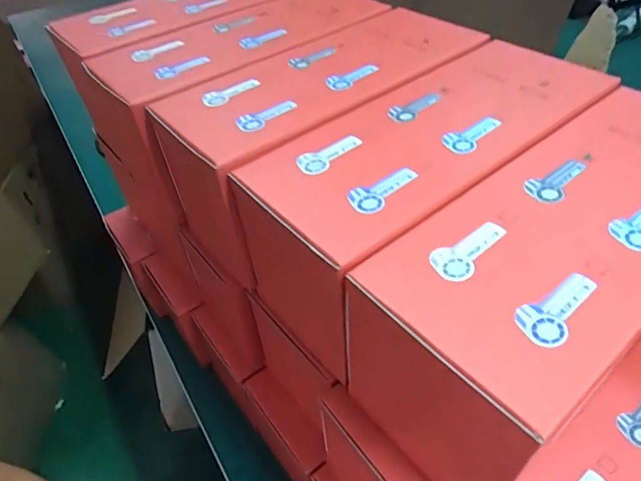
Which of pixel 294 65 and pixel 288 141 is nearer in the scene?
pixel 288 141

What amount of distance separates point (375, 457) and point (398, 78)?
0.18 meters

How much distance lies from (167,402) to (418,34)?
81.3cm

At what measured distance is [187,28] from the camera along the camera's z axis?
0.30 metres

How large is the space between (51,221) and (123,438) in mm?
644

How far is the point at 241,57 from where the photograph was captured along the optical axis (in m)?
0.27

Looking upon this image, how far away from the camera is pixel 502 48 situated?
9.90 inches

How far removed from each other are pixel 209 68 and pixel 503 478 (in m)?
0.24

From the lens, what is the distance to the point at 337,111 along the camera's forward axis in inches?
8.61

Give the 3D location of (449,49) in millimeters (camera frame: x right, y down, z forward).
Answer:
(72, -107, 254)

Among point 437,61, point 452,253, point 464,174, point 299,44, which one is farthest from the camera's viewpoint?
point 299,44

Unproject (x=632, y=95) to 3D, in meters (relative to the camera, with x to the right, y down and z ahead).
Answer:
(0.148, -0.069, 0.214)

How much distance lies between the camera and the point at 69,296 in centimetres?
125.0

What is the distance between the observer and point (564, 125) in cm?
20.1

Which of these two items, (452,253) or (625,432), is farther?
(625,432)

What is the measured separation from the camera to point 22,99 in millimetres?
1226

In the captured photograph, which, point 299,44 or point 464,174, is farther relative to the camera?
point 299,44

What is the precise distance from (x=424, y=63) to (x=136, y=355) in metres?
1.18

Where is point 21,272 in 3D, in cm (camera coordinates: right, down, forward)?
(-59.9, 6.4, 91.5)

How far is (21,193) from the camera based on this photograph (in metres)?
1.22

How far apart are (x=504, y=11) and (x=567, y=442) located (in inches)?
29.36

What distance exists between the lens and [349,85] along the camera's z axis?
0.23m

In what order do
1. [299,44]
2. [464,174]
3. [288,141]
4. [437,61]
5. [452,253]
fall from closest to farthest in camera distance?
[452,253] → [464,174] → [288,141] → [437,61] → [299,44]
